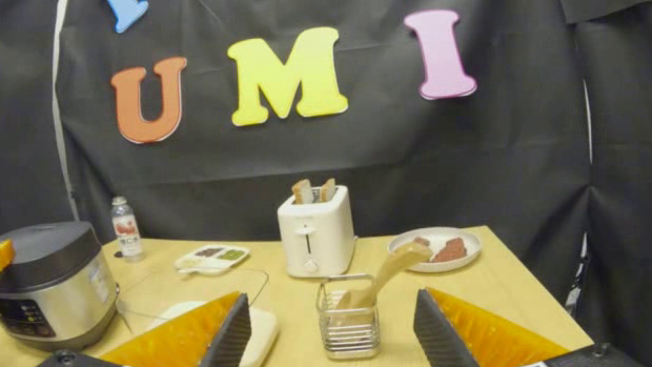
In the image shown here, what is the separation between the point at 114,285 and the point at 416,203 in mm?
796

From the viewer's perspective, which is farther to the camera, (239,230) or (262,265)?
(239,230)

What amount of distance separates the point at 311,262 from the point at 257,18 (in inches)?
33.80

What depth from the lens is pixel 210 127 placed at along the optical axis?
3.318 ft

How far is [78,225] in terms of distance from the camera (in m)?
0.521

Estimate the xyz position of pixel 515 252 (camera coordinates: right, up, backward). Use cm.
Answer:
(58.5, -25.2, -91.5)

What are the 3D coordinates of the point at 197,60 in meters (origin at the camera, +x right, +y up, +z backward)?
(-0.427, 0.454, -0.994)

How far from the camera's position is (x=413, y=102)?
90.2 centimetres

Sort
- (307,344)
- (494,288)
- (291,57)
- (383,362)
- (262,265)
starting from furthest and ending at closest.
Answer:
(291,57) > (262,265) > (494,288) > (307,344) > (383,362)

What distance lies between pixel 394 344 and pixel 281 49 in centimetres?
93.4

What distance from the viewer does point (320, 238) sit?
64.3cm

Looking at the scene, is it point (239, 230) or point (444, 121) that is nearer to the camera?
point (444, 121)

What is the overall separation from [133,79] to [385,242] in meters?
1.050

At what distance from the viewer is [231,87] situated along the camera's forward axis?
3.241 ft

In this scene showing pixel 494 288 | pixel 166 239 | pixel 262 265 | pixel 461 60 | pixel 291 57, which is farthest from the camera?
pixel 166 239

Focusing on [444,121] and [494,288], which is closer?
[494,288]

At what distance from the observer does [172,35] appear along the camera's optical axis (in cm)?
100.0

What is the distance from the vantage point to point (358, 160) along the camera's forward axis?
3.130ft

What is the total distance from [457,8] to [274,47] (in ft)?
1.918

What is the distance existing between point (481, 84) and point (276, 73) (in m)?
0.610

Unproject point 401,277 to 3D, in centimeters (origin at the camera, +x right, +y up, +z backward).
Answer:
(14.5, -20.7, -62.6)

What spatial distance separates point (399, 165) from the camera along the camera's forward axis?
0.937 m

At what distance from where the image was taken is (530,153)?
0.856 m
